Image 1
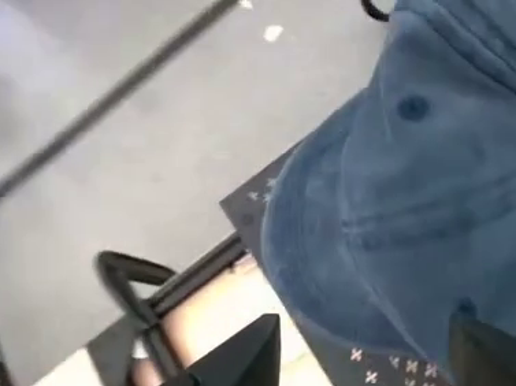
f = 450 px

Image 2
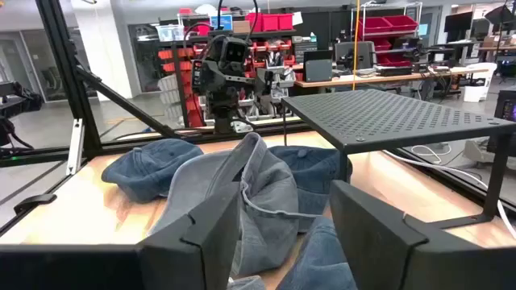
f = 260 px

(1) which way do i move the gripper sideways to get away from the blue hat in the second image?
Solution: Right.
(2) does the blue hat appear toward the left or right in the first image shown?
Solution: Right.
